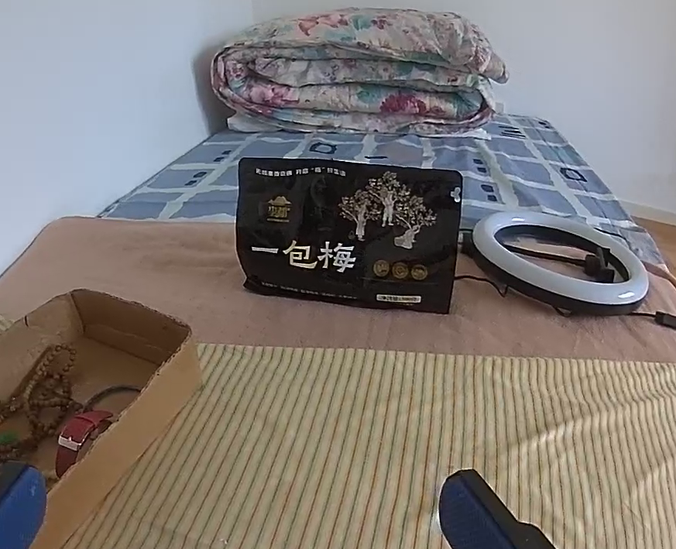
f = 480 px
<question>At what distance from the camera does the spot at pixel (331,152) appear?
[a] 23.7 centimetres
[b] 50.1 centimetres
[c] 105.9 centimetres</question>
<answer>[c] 105.9 centimetres</answer>
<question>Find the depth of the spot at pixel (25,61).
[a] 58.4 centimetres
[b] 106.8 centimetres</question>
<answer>[a] 58.4 centimetres</answer>
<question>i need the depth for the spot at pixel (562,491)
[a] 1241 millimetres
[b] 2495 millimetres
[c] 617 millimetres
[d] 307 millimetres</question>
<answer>[d] 307 millimetres</answer>
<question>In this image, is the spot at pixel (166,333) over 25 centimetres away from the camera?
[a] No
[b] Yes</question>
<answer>[b] Yes</answer>
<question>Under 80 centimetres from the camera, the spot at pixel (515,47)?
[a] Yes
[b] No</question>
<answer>[b] No</answer>
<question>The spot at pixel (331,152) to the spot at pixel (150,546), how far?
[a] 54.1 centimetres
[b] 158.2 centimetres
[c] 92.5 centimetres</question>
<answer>[c] 92.5 centimetres</answer>
